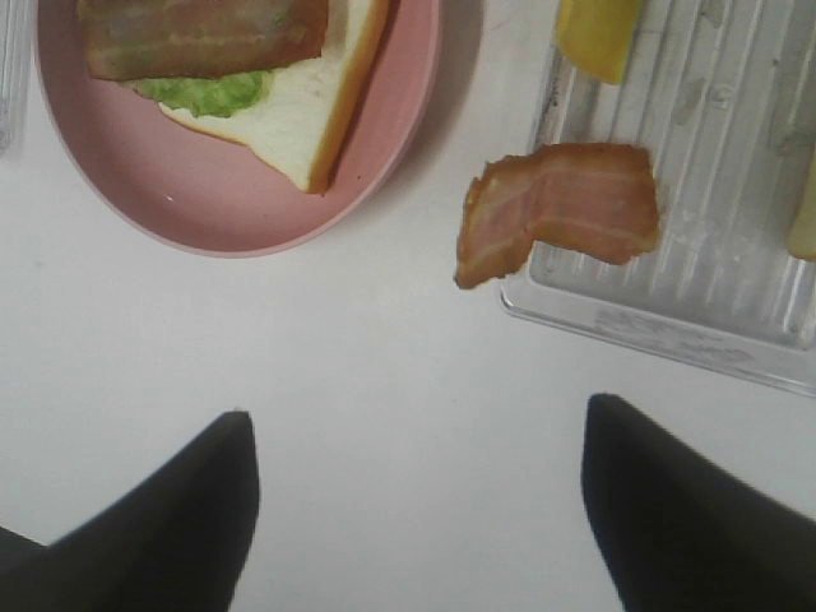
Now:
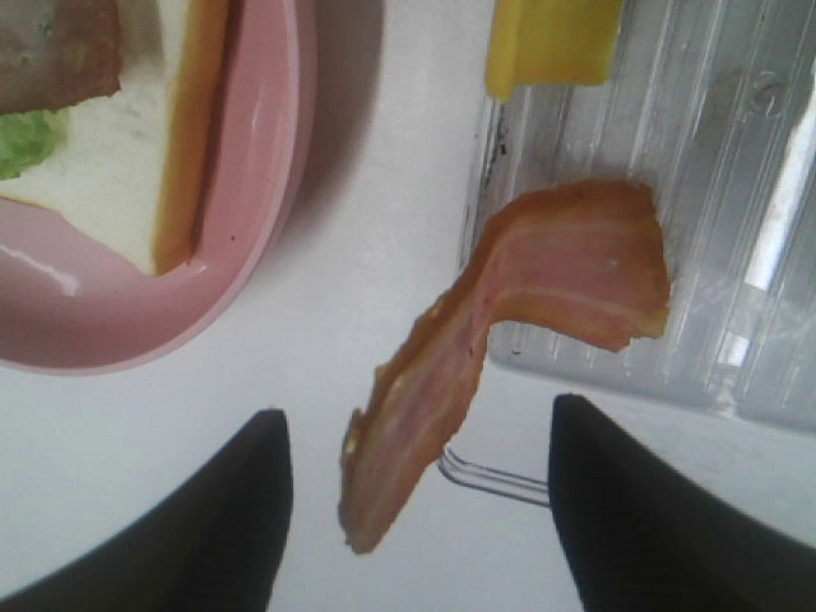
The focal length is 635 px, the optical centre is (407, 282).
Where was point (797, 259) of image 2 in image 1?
[743, 205]
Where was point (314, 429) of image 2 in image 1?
[390, 334]
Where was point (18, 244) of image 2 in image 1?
[199, 181]
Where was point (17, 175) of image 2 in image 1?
[228, 116]
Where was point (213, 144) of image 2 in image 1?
[357, 112]
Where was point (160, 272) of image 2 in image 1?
[308, 190]
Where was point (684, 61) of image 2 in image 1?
[668, 74]
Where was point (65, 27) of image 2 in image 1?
[293, 19]
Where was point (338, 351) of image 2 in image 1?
[418, 271]
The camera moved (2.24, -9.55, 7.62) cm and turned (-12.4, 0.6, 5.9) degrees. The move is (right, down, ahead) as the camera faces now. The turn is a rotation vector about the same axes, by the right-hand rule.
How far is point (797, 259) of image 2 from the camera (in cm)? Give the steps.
In image 1: (743, 205)
Lens distortion: small
With the camera's turn undone = (743, 205) rotated by (12.4, -0.6, -5.9) degrees = (736, 24)
Parallax in y = 24 − 259 = -235 px
Pixels from centre = 24 − 282 = -258 px
Depth = (focal length × move down − pixels from centre × move ahead) / parallax = (635 × (-9.55) − (-258) × 7.62) / (-235) = (-6064.25 − (-1965.96)) / (-235) = -4098.29 / (-235) = 17.4 cm
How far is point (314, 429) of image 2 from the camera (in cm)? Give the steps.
In image 1: (390, 334)
Lens distortion: small
With the camera's turn undone = (390, 334) rotated by (12.4, -0.6, -5.9) degrees = (382, 198)
Parallax in y = 198 − 429 = -231 px
Pixels from centre = 198 − 282 = -84 px
Depth = (focal length × move down − pixels from centre × move ahead) / parallax = (635 × (-9.55) − (-84) × 7.62) / (-231) = (-6064.25 − (-640.08)) / (-231) = -5424.17 / (-231) = 23.5 cm
